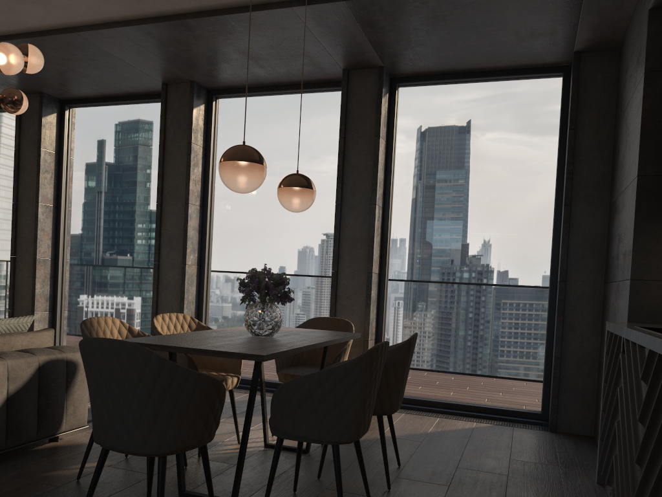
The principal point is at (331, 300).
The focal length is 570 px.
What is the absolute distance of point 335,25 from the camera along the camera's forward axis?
4255 mm

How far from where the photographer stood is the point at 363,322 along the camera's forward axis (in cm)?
509

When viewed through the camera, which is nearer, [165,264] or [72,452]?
[72,452]

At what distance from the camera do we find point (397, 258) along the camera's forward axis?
5.26 m

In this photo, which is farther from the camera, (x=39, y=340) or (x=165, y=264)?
(x=165, y=264)

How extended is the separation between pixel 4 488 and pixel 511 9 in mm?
4179

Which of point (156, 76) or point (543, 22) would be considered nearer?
point (543, 22)

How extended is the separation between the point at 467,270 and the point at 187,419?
341 centimetres

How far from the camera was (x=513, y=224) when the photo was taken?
4.93 metres

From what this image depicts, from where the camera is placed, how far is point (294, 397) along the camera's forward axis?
245 centimetres

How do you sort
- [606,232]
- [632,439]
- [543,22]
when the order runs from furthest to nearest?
[606,232] > [543,22] > [632,439]

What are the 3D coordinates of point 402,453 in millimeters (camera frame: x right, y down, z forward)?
(467, 1001, 3736)

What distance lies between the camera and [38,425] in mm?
3332

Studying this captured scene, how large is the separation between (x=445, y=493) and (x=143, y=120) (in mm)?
5039

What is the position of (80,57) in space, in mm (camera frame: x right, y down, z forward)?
(-2262, -2197, 5155)

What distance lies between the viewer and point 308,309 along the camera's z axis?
555 centimetres

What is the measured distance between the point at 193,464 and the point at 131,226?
3678 mm

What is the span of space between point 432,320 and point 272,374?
5.52 feet

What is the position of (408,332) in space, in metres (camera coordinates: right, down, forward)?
(0.71, 0.29, 5.23)

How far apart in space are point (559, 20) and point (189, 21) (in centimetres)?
270

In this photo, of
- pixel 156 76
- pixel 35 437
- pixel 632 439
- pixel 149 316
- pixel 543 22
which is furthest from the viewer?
pixel 149 316

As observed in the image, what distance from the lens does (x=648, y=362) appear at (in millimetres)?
2198

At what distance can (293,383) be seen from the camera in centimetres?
244
